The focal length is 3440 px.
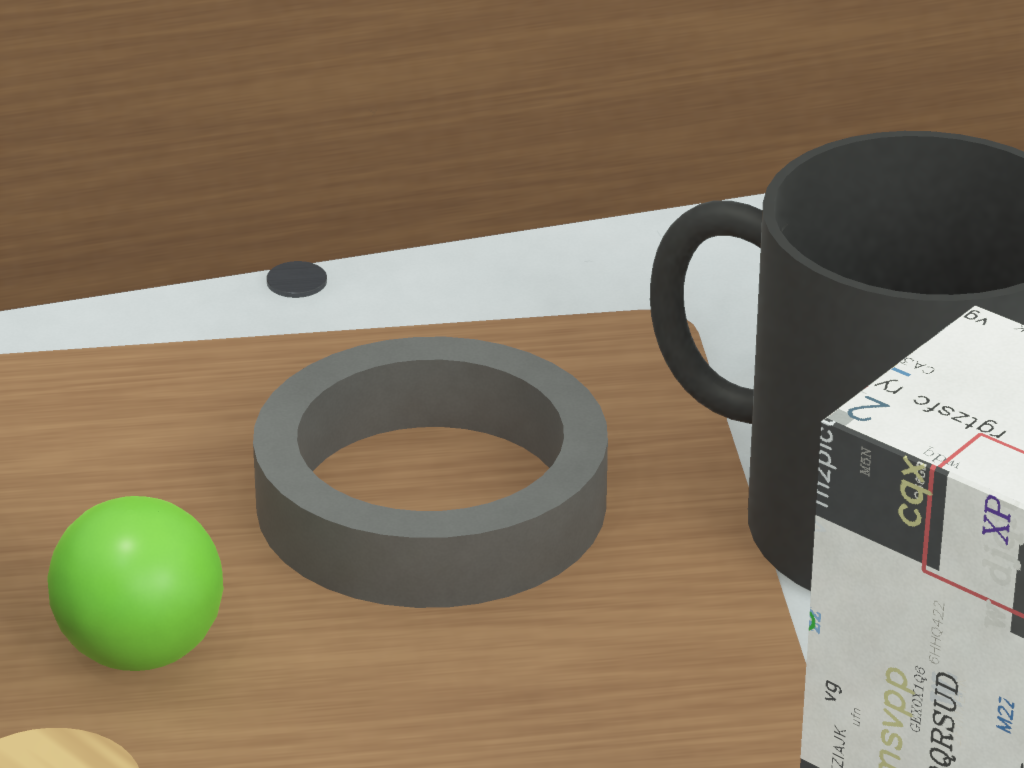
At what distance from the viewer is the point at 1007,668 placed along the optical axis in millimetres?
735

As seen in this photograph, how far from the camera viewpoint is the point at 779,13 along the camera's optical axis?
1471mm

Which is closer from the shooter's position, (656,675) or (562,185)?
(656,675)

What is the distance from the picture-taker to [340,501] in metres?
0.950

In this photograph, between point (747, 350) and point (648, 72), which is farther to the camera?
point (648, 72)

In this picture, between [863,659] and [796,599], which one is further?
[796,599]

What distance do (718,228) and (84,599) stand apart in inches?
8.05

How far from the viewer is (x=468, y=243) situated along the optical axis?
1.114 meters

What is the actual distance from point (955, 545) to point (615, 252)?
393 millimetres

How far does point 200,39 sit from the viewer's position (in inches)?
54.99

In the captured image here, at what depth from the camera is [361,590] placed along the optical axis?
950 millimetres

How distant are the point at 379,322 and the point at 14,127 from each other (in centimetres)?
36.7

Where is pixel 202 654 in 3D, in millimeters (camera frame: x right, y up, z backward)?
(-84, -73, -932)

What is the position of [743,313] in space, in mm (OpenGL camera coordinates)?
(73, 22, -1079)

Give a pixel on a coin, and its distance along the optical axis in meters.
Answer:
[296, 279], 1.092 meters

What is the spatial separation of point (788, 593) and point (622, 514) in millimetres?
57

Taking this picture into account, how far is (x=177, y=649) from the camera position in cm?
90.9

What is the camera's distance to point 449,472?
1003 millimetres
